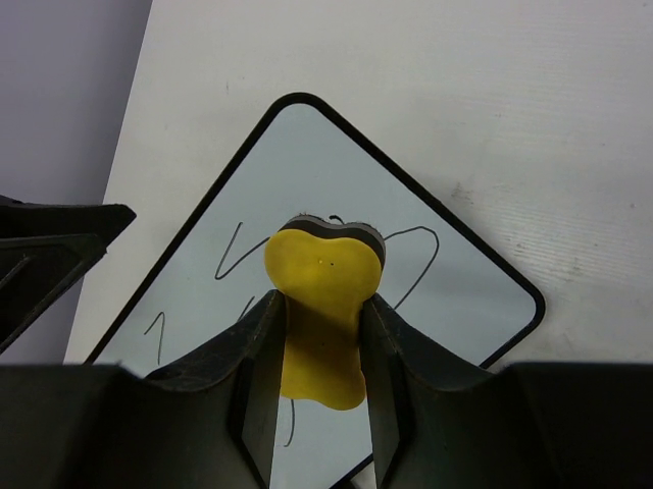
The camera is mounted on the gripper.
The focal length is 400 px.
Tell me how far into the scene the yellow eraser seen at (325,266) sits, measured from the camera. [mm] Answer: 126 mm
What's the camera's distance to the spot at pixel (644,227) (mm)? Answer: 243 mm
